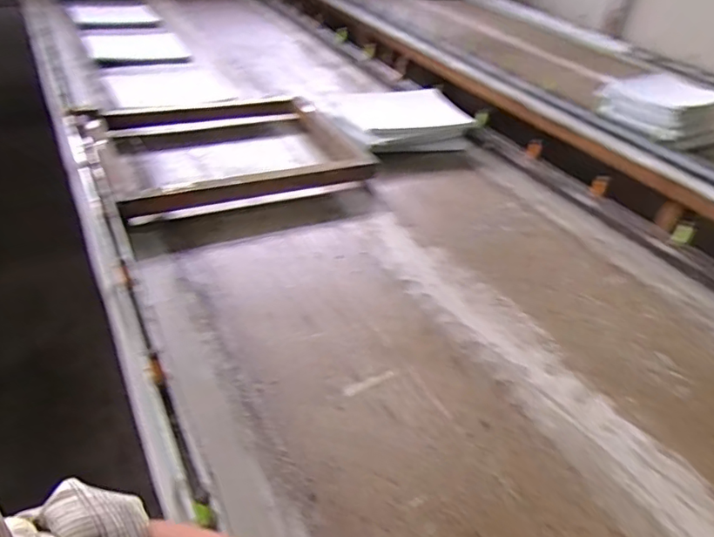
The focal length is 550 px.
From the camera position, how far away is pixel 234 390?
0.68 m

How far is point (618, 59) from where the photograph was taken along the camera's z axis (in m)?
2.25

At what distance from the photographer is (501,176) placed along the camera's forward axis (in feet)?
4.01

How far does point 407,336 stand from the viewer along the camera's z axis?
78.4 cm

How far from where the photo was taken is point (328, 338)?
76.8 centimetres

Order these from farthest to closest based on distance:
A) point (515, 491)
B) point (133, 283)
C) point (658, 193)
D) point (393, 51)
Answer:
point (393, 51) > point (658, 193) > point (133, 283) > point (515, 491)

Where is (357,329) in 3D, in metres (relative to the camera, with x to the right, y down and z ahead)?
(0.001, 0.088, 0.788)

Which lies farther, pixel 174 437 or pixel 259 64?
pixel 259 64

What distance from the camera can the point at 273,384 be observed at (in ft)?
2.27

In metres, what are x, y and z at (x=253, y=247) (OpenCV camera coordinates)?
(-0.175, -0.036, 0.928)

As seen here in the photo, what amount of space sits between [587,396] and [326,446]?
1.150 feet

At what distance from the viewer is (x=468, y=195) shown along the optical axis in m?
1.14

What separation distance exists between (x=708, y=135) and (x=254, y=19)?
1534mm

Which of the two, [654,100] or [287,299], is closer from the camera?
[287,299]

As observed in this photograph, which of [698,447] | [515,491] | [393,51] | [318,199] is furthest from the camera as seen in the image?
[393,51]

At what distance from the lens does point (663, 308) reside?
34.46 inches

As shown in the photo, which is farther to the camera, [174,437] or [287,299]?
[287,299]

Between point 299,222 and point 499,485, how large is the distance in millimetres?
595

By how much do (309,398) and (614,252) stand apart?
2.166ft

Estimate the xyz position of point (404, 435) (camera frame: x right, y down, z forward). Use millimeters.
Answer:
(55, 195, 642)

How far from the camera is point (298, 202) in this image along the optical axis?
1.07 meters

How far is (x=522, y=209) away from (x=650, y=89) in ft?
2.64

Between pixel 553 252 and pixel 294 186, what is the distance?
502mm
